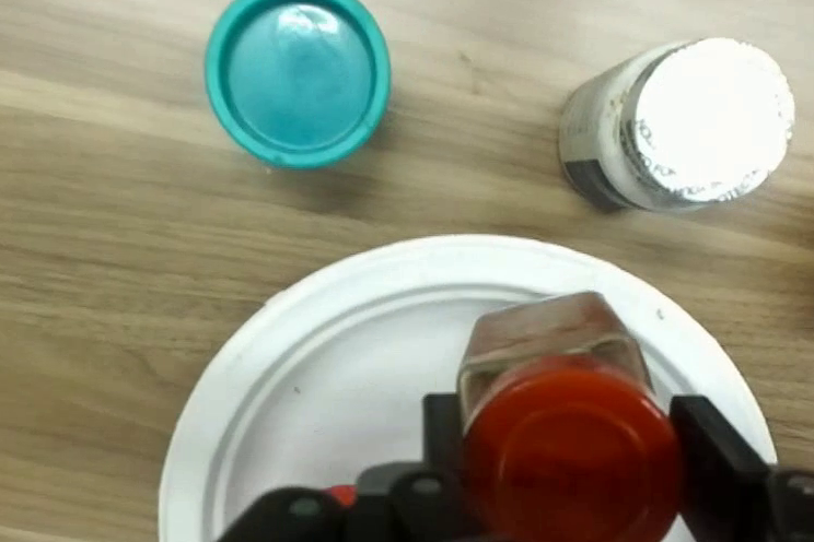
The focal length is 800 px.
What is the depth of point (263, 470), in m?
0.296
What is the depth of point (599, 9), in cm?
27.1
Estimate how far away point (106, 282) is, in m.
0.284
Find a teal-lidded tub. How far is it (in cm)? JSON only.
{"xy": [298, 70], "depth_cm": 22.4}
